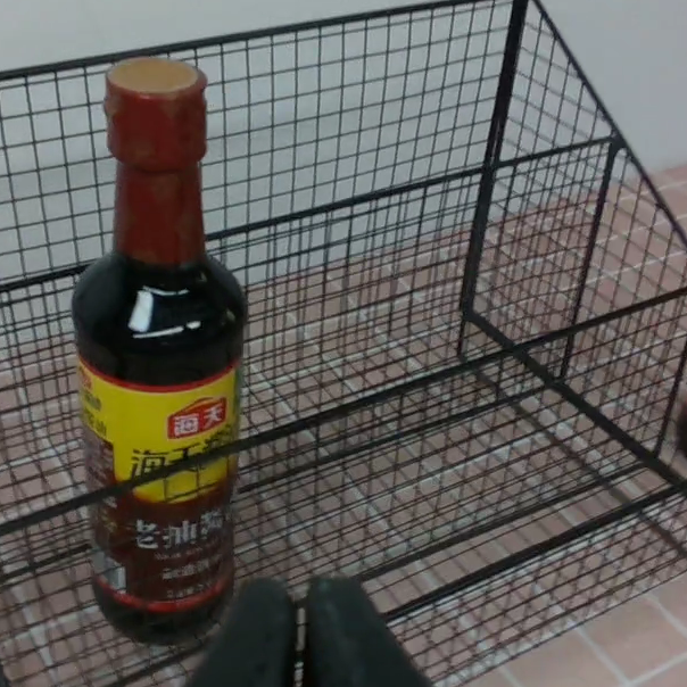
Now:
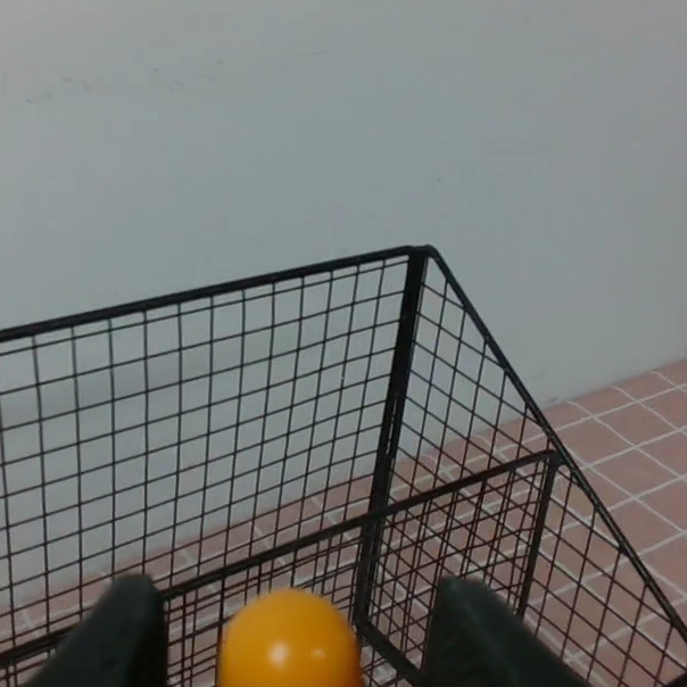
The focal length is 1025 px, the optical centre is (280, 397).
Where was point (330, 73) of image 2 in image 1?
out of view
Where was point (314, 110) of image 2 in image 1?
out of view
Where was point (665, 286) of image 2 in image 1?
out of view
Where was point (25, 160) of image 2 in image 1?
out of view
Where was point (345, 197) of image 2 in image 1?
out of view
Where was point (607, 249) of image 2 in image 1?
out of view
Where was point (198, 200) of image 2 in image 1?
out of view
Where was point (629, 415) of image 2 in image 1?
out of view
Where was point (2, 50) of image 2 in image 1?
out of view
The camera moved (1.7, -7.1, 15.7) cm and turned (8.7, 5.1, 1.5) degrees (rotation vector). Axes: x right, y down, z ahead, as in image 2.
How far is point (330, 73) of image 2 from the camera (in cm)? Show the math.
In image 1: out of view, so can't triangulate
Depth ≈ 51.0 cm
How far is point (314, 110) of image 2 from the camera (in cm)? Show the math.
In image 1: out of view, so can't triangulate
Depth ≈ 51.6 cm
